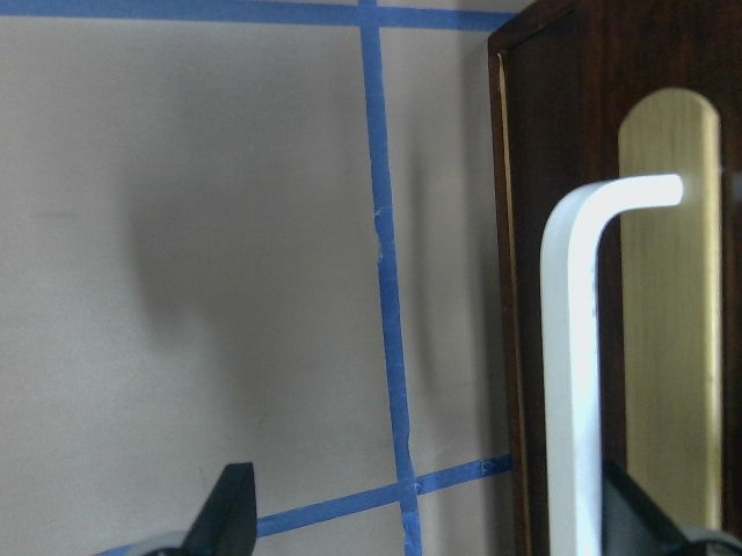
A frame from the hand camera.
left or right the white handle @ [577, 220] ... right
